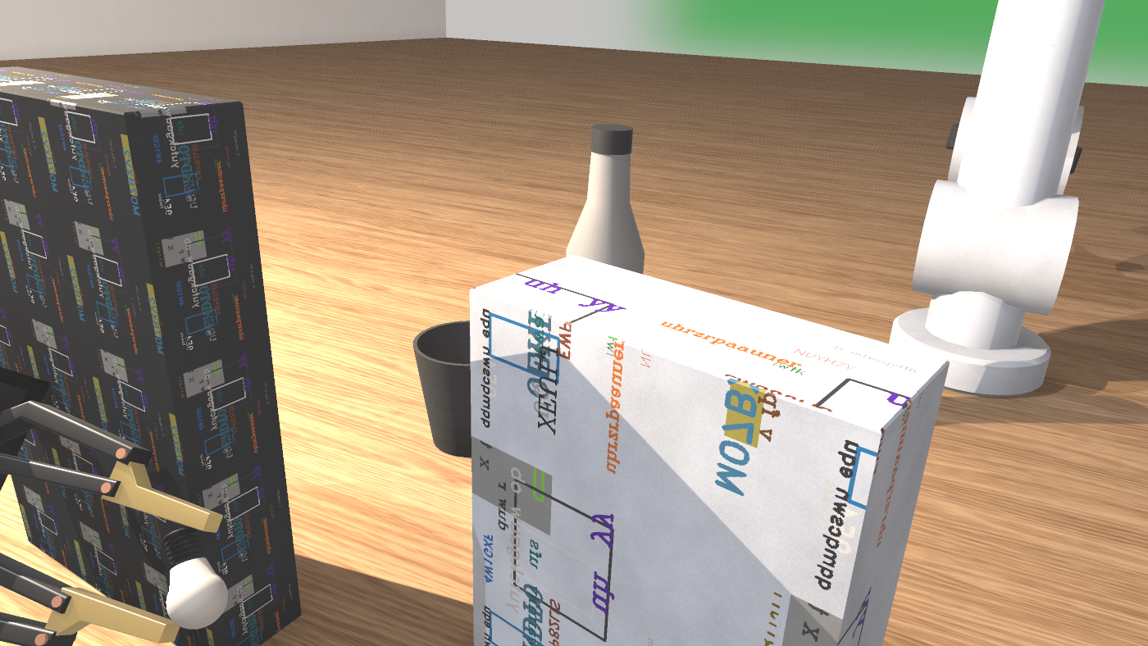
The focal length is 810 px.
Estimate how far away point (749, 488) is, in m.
0.273
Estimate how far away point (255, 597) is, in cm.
40.7
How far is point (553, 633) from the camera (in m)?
0.364
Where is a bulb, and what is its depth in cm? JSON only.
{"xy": [192, 582], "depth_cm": 32.1}
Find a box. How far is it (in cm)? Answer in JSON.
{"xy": [145, 336], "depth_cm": 33.7}
